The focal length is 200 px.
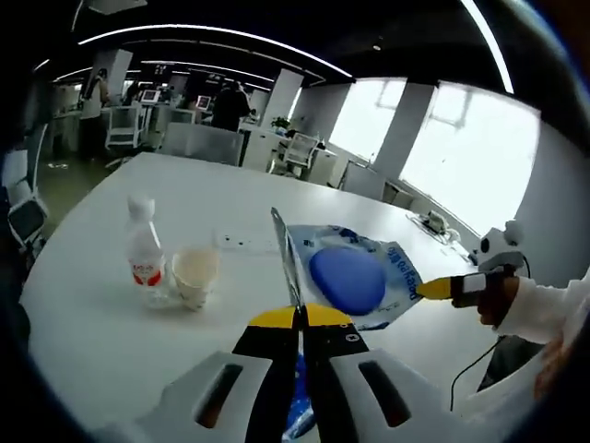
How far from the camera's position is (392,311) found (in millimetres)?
184

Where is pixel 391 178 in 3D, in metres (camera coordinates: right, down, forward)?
(1.380, -0.621, 2.692)

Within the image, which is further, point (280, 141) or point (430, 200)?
point (280, 141)

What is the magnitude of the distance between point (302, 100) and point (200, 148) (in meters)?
6.46

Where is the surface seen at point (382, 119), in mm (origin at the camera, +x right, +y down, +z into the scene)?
(1465, -1791, 2950)

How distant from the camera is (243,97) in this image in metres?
2.10

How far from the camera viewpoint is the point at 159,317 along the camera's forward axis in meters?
0.21

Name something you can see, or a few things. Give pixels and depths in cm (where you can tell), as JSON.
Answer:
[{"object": "white table", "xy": [112, 323]}, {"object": "pale paper cup", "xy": [195, 274], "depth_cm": 26.9}, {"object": "white power strip", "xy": [241, 243], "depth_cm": 43.8}]

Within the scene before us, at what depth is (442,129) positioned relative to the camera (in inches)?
75.48

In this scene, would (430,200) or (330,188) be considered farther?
(430,200)

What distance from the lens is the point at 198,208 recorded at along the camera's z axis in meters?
0.49

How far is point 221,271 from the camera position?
0.34m

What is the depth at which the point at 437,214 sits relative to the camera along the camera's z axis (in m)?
1.34

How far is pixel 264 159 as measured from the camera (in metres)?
3.03

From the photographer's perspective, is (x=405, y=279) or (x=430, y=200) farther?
(x=430, y=200)

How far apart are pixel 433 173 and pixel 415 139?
0.61 m

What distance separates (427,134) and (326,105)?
322.2 cm

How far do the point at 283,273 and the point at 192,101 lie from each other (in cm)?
258.2
